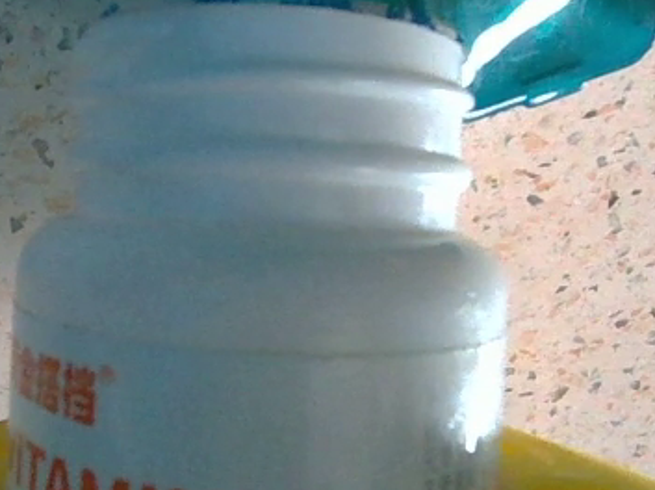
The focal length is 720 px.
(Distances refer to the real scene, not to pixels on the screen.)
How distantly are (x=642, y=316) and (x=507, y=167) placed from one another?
0.170ft

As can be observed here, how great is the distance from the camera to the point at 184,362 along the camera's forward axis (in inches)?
1.82

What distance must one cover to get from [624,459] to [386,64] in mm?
161

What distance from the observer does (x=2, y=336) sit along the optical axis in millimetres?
121

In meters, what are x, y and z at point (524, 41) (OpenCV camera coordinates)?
(0.023, -0.024, 0.088)

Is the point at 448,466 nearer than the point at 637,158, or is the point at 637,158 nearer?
the point at 448,466

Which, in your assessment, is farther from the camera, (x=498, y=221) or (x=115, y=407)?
(x=498, y=221)

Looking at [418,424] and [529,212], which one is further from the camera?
[529,212]

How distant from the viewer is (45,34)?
0.09m

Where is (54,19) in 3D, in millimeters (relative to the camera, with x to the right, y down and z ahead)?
(-37, -31, 93)

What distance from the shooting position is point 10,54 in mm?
95

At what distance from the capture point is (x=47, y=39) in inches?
3.73

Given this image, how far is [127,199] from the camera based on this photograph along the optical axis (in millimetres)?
49

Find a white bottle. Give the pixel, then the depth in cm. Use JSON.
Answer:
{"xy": [258, 370], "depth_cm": 4.7}

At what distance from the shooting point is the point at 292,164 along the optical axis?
1.91 inches

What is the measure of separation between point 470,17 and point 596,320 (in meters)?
0.09

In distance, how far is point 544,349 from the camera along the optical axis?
0.513 feet

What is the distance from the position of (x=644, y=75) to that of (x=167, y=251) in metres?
0.10
